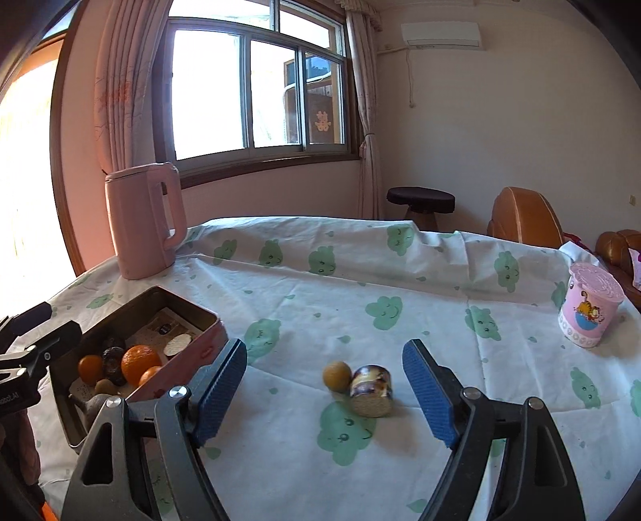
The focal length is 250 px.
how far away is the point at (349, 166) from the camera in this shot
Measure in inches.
82.1 in from the camera.

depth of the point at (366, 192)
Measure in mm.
Estimated at 2255 mm.

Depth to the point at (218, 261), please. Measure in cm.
The point at (218, 261) sits about 41.3 cm away.

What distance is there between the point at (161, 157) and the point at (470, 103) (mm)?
I'd say 2437 mm.

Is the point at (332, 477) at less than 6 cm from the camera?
No.

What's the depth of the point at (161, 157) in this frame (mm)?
Close to 888 mm.

